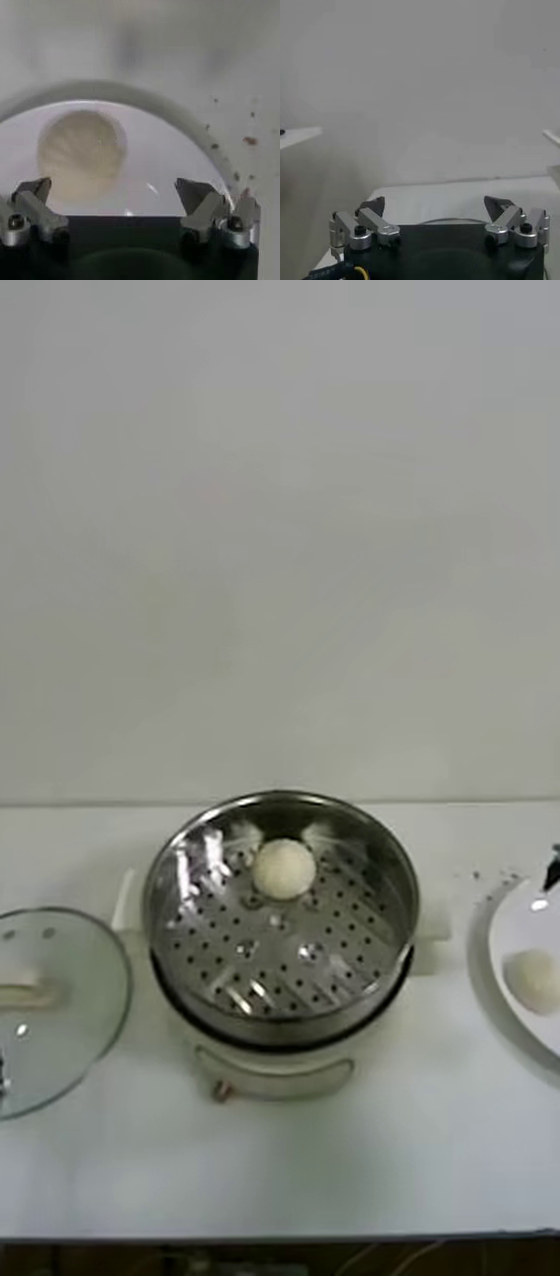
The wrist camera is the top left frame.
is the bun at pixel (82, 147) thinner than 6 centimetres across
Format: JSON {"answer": false}
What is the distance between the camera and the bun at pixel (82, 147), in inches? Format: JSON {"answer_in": 13.0}
